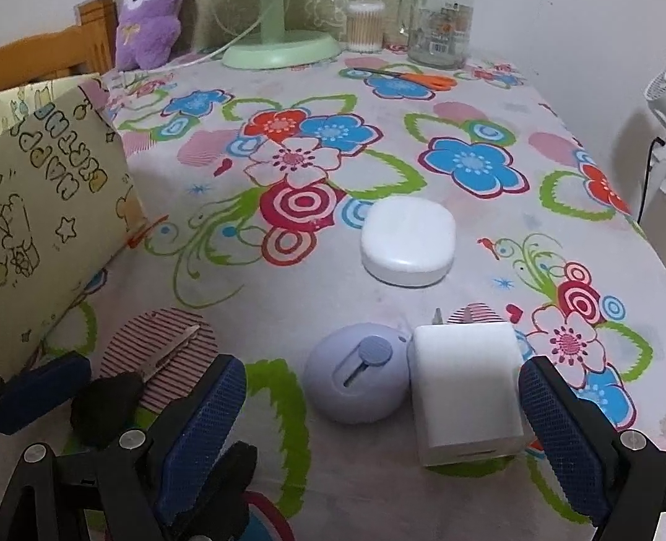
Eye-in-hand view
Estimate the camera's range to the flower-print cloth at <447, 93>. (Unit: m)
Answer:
0.361 m
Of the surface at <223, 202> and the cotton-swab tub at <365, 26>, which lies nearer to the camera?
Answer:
The surface at <223, 202>
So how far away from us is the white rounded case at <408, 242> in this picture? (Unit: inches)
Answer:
6.8 in
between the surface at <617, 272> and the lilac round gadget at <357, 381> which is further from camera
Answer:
The surface at <617, 272>
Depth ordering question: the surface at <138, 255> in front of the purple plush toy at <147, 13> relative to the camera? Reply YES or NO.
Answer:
YES
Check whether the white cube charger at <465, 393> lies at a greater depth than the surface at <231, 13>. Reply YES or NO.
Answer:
NO
